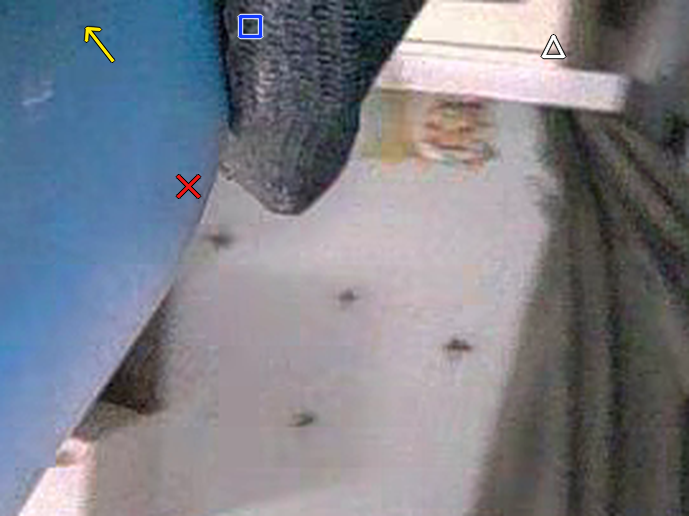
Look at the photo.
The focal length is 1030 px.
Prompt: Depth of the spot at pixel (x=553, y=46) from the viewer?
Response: Roughly 1.102 metres.

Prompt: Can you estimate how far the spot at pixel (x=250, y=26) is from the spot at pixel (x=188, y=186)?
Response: Around 0.013 metres, point to point.

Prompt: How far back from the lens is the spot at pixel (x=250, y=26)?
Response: Roughly 0.068 metres.

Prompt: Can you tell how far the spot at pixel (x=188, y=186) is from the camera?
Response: I'd estimate 0.075 metres.

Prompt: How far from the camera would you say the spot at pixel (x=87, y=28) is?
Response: It's roughly 0.070 metres from the lens.

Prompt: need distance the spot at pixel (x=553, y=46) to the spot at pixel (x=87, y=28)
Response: About 1.077 metres.

